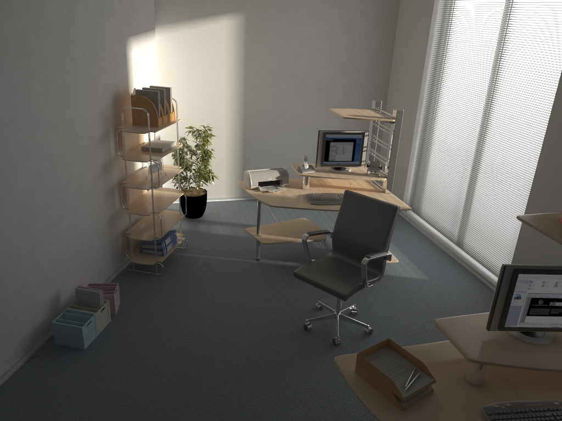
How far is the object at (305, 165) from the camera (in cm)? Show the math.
Edge pixels: (306, 155), (306, 173)
Physical span ≈ 17.5 cm
Span in pixels = 173 − 155 = 18 px
Focal length ≈ 490 px
Depth = focal length × physical span ÷ span in pixels = 490 × 17.5 ÷ 18 = 476.4 cm
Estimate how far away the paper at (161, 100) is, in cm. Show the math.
Edge pixels: (143, 87), (167, 114)
Physical span ≈ 33.0 cm
Span in pixels = √((167 − 143)² + (114 − 87)²) = 36 px
Depth = focal length × physical span ÷ span in pixels = 490 × 33.0 ÷ 36 = 449.2 cm
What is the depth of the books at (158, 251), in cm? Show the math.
Edge pixels: (139, 252), (177, 240)
Physical span ≈ 40.1 cm
Span in pixels = √((177 − 139)² + (252 − 240)²) = 40 px
Depth = focal length × physical span ÷ span in pixels = 490 × 40.1 ÷ 40 = 491.2 cm
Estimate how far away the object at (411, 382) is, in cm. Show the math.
Edge pixels: (419, 373), (404, 390)
Physical span ≈ 10.6 cm
Span in pixels = √((419 − 404)² + (390 − 373)²) = 23 px
Depth = focal length × physical span ÷ span in pixels = 490 × 10.6 ÷ 23 = 225.8 cm
